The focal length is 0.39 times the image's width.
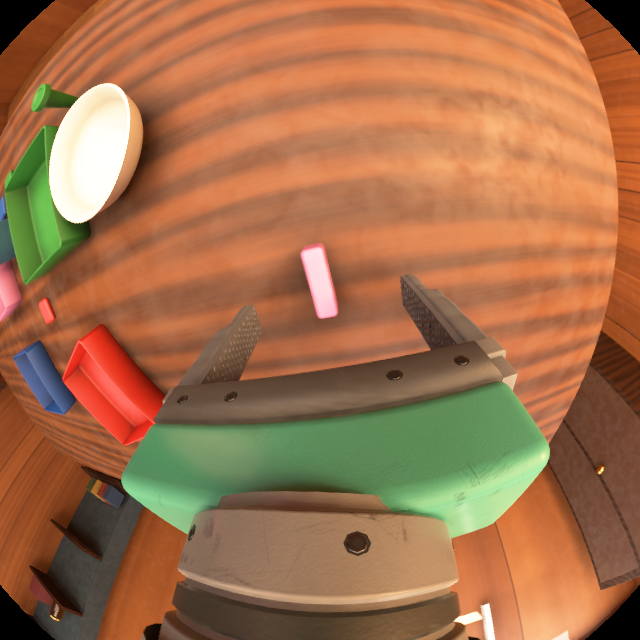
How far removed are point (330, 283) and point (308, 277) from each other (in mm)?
18

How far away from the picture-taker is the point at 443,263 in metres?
0.205

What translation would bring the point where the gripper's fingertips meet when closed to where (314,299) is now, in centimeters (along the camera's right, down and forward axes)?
(-1.0, -0.5, 1.6)

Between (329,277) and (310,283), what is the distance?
0.051 feet

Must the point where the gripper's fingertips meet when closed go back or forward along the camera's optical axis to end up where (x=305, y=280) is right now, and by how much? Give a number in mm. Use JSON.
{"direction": "forward", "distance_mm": 33}

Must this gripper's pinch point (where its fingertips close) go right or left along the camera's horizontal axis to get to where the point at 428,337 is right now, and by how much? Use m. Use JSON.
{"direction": "right", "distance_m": 0.052}

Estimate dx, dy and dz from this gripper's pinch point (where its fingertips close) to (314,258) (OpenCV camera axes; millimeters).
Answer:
(-10, -35, 0)

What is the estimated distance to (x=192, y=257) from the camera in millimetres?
211

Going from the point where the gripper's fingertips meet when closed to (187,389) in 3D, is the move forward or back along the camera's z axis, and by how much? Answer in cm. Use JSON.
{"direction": "back", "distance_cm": 10.4}

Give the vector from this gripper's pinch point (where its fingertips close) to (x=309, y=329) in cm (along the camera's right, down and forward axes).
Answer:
(-1.6, 2.1, 5.5)

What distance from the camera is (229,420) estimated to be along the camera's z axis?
6.4 cm

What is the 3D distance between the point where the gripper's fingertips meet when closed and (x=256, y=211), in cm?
9.9

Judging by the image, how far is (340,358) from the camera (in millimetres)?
254

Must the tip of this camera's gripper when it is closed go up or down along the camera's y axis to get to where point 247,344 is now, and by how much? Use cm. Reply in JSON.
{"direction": "down", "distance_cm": 2.8}

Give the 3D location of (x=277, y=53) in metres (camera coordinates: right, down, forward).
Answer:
(-0.036, -0.227, 0.123)

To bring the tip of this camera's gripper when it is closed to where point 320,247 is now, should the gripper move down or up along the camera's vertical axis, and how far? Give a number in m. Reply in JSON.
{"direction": "up", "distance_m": 0.043}

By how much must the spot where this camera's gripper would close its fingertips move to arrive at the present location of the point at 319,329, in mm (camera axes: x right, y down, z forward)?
(-6, 21, 54)

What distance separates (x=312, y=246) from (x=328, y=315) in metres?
0.058

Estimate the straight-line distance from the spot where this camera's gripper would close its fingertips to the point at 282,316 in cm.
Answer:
6.5

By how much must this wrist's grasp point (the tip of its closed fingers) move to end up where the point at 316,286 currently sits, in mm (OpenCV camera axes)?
(-9, -15, 10)
